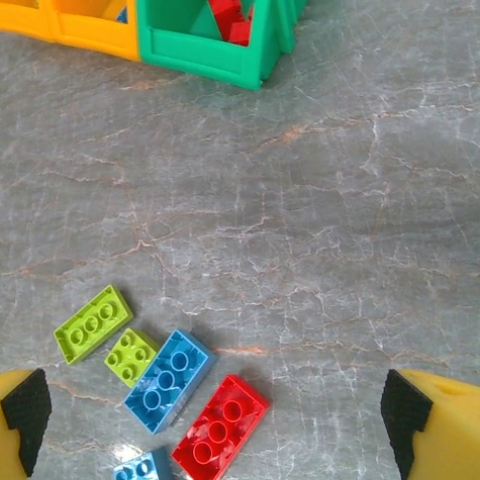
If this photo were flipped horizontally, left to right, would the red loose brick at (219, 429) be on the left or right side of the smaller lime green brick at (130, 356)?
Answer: left
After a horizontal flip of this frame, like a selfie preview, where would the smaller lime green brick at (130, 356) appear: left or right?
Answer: right
